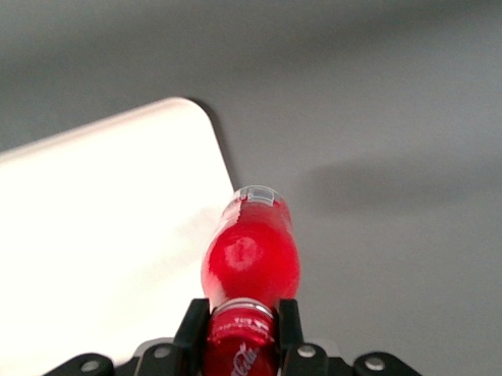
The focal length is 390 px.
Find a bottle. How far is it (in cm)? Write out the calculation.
Position in the image: (251, 265)
Edge pixels: (205, 293), (295, 293)
Size in pixels = 295 - 205 = 90 px
Actual size: about 3.9 cm
Depth = focal length * actual size / size in pixels = 390 * 3.9 / 90 = 16.9 cm
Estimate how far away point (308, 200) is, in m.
0.406
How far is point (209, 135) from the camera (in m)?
0.394
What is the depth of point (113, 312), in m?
0.436
